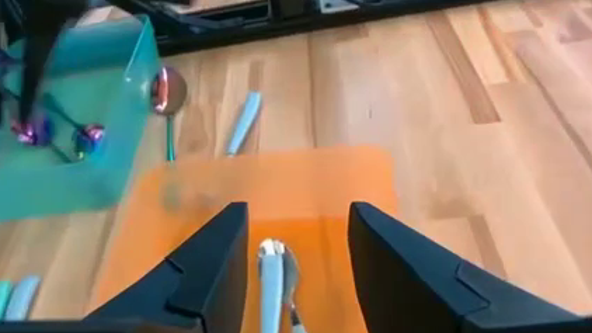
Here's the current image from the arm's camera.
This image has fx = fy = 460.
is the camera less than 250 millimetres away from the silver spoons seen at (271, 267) No.
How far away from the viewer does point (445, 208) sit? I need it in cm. About 36.2 centimetres.
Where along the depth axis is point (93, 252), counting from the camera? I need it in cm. About 38.5 centimetres.
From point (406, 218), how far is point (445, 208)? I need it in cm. About 3.1 centimetres.
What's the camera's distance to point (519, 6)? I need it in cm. About 53.1 centimetres.
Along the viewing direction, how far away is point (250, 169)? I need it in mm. About 424 millimetres.
